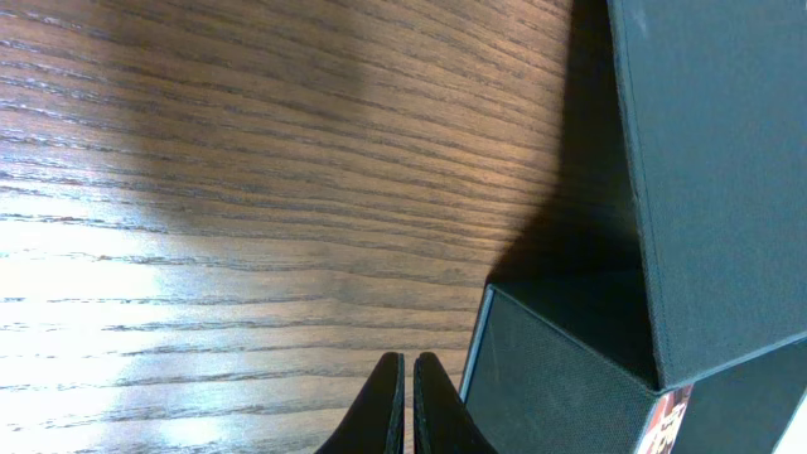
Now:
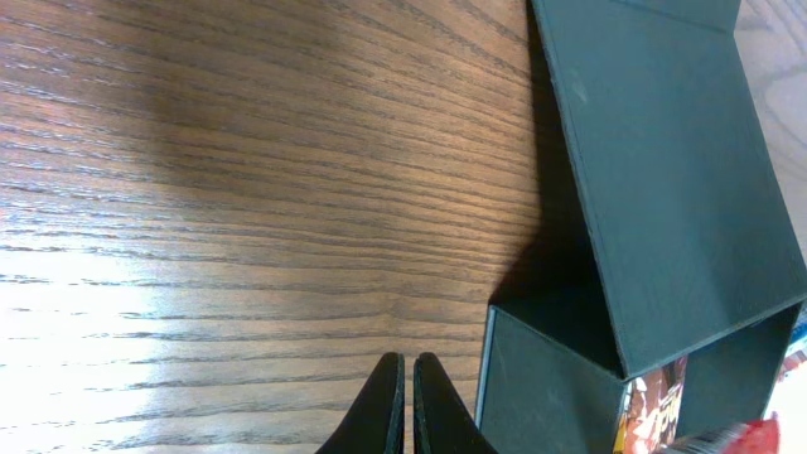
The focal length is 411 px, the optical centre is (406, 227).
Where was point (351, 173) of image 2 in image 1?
[273, 106]
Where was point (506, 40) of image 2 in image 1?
out of view
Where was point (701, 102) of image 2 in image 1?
[761, 38]
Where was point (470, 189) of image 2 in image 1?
[448, 140]
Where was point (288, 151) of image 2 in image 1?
[170, 68]
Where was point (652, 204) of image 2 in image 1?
[690, 167]
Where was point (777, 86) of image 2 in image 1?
out of view
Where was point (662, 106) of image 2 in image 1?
[712, 37]
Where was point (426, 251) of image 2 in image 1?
[386, 219]
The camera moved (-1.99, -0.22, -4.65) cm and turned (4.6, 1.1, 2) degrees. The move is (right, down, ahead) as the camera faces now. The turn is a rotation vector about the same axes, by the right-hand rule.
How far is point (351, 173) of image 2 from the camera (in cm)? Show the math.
In image 1: (273, 106)
Lens distortion: small
Corrected for the turn = (273, 106) rotated by (-4.6, -1.1, -2) degrees = (263, 145)
Shift in x = 263 − 351 = -88 px
Pixels from centre = 263 − 406 = -143 px
Depth = (focal length × move right − pixels from centre × move ahead) ÷ shift = (411 × (-1.99) − (-143) × (-4.65)) ÷ (-88) = (-817.89 − 664.95) ÷ (-88) = -1482.84 ÷ (-88) = 16.9 cm
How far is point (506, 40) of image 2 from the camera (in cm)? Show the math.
In image 1: out of view, so can't triangulate
Estimated depth ≈ 19.1 cm
